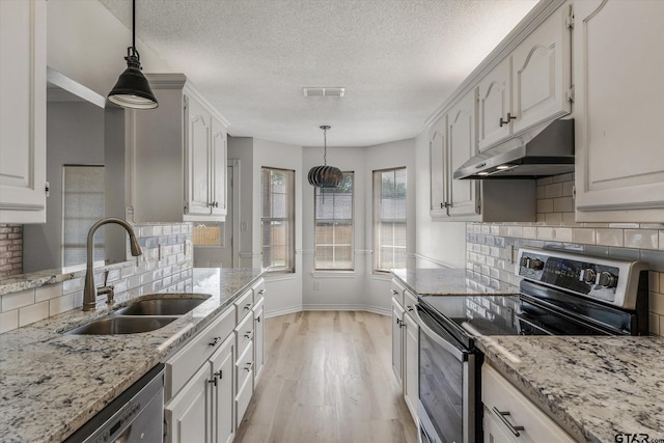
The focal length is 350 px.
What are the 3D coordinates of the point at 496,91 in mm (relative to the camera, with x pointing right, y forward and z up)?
(869, 1845, 686)

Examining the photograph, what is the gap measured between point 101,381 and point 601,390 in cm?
124

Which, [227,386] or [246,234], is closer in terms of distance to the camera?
[227,386]

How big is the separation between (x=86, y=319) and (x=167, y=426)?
63 cm

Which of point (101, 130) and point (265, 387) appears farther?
point (265, 387)

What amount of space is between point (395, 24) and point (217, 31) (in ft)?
3.60

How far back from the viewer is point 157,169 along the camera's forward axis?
84.9 inches

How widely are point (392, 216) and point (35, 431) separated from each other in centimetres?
475

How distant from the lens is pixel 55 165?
5.58 feet

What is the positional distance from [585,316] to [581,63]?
0.99 metres

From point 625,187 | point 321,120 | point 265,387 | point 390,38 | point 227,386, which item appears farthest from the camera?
point 321,120

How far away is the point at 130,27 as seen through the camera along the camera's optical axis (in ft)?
7.09

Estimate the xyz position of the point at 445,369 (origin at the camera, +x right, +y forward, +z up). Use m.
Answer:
(0.50, 1.54, -0.66)

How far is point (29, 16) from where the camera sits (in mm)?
1049

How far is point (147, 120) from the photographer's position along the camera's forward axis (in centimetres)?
215

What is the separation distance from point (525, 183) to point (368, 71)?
1430 mm

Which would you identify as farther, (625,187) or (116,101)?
(116,101)

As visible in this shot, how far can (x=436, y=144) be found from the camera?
2785 mm

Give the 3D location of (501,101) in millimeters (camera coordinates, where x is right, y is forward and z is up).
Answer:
(867, 1784, 615)

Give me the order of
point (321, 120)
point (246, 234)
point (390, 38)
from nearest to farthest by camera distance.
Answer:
1. point (390, 38)
2. point (321, 120)
3. point (246, 234)

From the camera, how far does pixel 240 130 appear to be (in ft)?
14.7

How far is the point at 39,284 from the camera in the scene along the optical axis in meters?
1.41

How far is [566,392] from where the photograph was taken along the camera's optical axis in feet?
2.75
